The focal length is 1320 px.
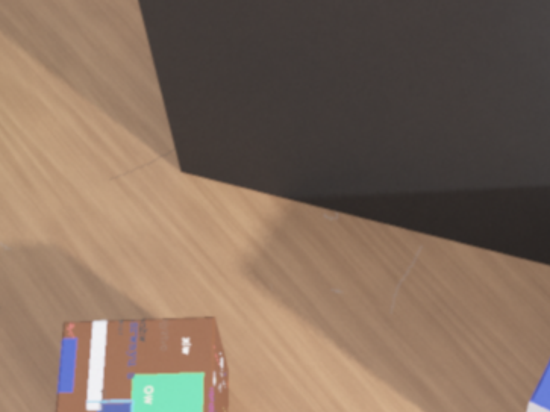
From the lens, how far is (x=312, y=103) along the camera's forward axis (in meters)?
0.388

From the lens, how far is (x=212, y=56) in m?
0.385

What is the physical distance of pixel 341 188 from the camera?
0.424m

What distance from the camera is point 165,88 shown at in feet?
1.340

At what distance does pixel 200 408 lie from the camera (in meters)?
0.363

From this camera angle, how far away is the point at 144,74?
18.64 inches
